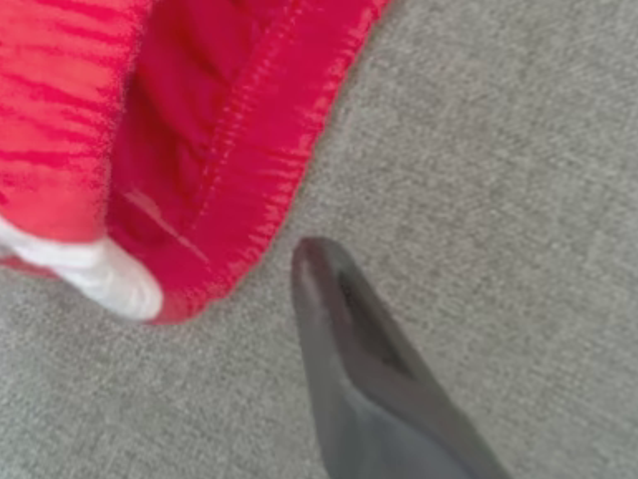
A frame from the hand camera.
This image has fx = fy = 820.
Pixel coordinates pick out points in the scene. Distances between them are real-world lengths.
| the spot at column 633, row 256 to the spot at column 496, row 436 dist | 3.1 centimetres |
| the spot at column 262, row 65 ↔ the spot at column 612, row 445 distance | 7.2 centimetres |
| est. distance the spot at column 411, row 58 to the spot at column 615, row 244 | 3.9 centimetres |
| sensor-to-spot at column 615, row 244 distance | 12.3 centimetres |
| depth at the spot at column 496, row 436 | 12.1 centimetres |
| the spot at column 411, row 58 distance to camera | 12.5 centimetres |
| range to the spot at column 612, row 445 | 12.1 centimetres |
